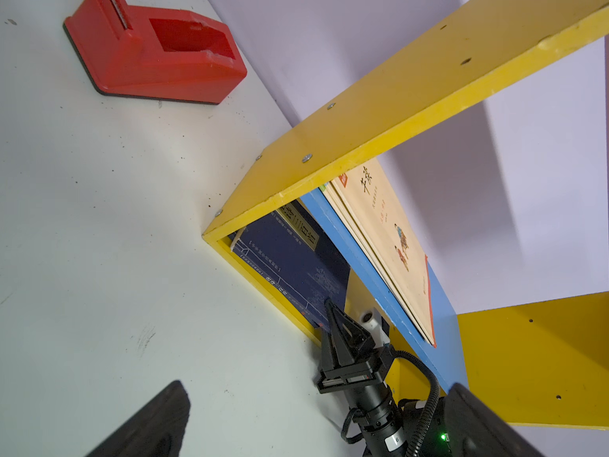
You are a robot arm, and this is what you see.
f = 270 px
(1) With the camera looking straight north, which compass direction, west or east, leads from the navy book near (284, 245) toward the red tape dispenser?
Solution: West
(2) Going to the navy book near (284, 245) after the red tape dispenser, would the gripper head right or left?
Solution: Right
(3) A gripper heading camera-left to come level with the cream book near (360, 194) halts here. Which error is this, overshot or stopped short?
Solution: Overshot
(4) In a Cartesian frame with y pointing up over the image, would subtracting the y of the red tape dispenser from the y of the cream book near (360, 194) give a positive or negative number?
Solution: Negative
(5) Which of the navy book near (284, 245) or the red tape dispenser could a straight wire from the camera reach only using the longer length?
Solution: The navy book
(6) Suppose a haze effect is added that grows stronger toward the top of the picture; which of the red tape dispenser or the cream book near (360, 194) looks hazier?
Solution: The red tape dispenser
